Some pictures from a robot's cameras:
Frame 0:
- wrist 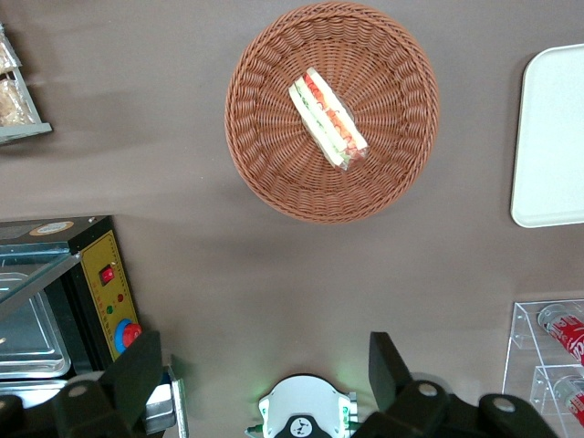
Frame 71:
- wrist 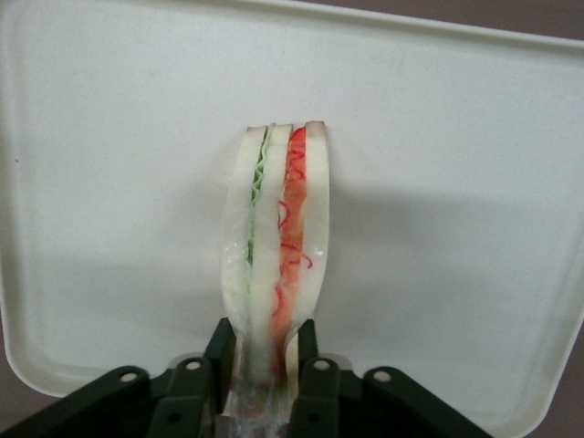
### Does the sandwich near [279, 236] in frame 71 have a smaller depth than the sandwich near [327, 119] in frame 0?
yes

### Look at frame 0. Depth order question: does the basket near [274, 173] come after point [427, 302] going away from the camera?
no

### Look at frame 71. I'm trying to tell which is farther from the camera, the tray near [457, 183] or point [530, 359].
point [530, 359]

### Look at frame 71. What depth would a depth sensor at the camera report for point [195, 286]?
roughly 23.8cm

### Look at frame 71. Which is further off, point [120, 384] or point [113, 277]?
point [113, 277]

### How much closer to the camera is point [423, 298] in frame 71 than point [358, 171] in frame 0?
31.3cm

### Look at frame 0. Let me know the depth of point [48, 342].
roughly 57.9cm

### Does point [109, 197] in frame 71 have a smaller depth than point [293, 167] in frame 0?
yes

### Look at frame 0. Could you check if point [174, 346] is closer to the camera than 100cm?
yes

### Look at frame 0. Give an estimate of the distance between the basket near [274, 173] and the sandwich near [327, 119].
roughly 13.7cm

